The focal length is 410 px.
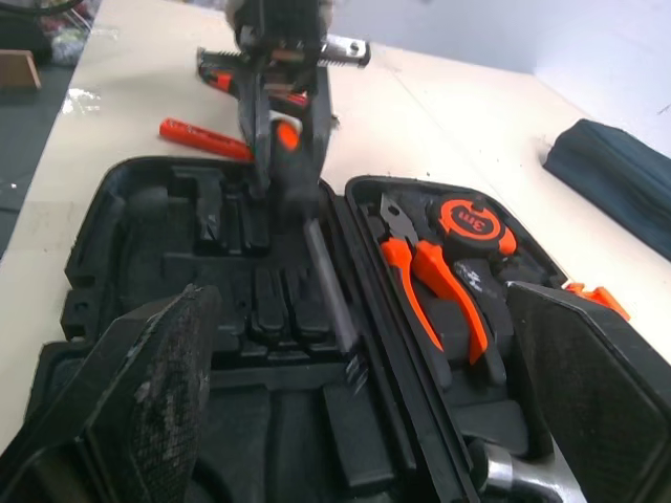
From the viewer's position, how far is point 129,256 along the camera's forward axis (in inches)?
8.88

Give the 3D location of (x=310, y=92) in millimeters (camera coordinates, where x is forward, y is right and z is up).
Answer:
(254, -15, 99)

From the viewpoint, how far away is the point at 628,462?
0.060 metres

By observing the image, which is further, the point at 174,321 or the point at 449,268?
the point at 449,268

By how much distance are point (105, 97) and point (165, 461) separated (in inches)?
14.77

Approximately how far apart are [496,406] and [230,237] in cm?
17.5

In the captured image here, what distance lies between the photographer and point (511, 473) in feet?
0.576

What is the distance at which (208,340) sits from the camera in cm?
9.3

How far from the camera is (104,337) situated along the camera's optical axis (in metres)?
0.066

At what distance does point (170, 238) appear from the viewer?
24.4cm

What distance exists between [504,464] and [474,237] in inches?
6.10

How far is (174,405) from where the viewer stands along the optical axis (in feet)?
0.229

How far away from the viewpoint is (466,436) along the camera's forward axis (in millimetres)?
190

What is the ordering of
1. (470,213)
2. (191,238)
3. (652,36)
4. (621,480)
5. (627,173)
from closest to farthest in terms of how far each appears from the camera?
(621,480), (191,238), (470,213), (627,173), (652,36)

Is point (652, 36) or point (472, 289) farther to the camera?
point (652, 36)

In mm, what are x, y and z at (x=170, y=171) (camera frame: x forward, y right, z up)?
(265, -106, 52)

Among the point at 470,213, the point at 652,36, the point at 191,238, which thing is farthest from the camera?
the point at 652,36

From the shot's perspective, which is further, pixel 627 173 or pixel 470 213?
pixel 627 173

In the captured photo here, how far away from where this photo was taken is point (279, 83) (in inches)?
10.11

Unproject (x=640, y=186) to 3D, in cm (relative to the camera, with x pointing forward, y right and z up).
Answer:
(42.8, 32.1, 7.0)

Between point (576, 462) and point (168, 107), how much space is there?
0.390 meters

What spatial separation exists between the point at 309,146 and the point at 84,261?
12.9 centimetres

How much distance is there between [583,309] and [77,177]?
0.301 meters
